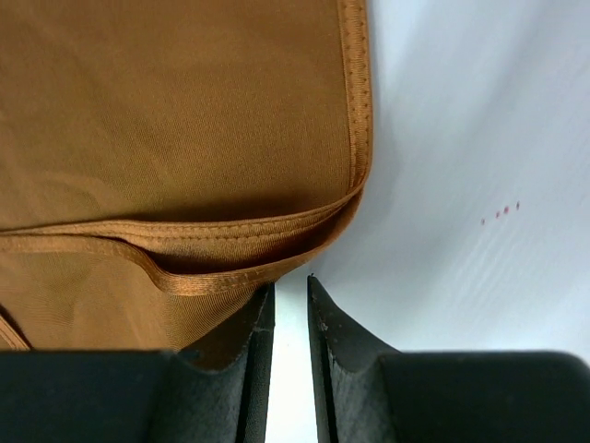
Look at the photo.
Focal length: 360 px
the stitched hem @ column 354, row 111 depth from viewpoint	120 millimetres
pixel column 276, row 155 depth (from camera)	129 millimetres
real distance the stitched hem @ column 354, row 111 to pixel column 258, row 168	39 millimetres
pixel column 99, row 24 depth (from camera)	119 millimetres
